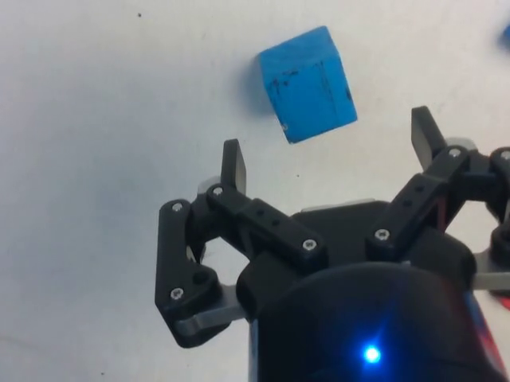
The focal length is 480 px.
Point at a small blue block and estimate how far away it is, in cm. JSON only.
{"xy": [304, 76], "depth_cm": 29.5}
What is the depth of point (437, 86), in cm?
36.1
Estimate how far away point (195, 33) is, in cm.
32.8
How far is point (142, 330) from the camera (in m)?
0.52
